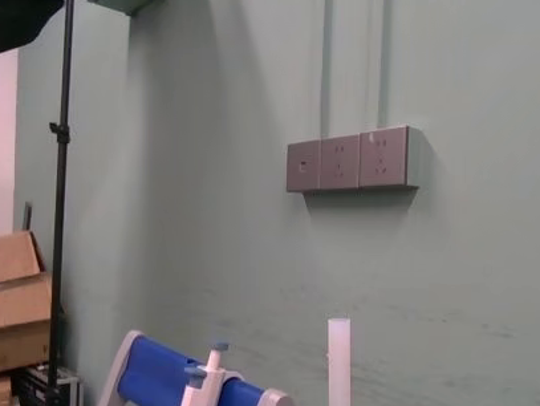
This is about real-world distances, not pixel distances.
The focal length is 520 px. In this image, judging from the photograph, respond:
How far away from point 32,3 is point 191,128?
1.420 feet

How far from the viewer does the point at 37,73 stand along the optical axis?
2.380 metres

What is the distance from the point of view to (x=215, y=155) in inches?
47.31

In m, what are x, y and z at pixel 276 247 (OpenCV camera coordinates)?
(0.013, 0.087, 1.014)

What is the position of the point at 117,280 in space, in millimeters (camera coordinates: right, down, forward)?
(-449, 231, 1559)

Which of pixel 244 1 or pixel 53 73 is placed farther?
pixel 53 73

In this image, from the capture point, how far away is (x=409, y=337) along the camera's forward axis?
760mm

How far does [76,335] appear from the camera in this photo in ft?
5.860

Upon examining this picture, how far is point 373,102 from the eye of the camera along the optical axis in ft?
2.810

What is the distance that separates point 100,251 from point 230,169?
2.348ft

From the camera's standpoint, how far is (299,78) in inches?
39.48

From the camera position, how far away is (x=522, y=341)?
630mm

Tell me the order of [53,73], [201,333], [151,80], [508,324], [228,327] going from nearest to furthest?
[508,324]
[228,327]
[201,333]
[151,80]
[53,73]

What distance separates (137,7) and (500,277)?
50.66 inches

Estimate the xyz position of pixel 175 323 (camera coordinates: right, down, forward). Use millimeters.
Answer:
(-231, 297, 1284)

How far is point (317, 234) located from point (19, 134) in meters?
2.083

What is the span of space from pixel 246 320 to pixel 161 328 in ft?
1.190

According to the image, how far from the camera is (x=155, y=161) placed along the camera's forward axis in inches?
56.02

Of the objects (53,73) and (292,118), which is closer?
(292,118)

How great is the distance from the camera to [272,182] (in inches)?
40.86

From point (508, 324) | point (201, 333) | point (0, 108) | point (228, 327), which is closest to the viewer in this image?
point (508, 324)

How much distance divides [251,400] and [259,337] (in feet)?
1.934

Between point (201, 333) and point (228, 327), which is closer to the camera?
point (228, 327)
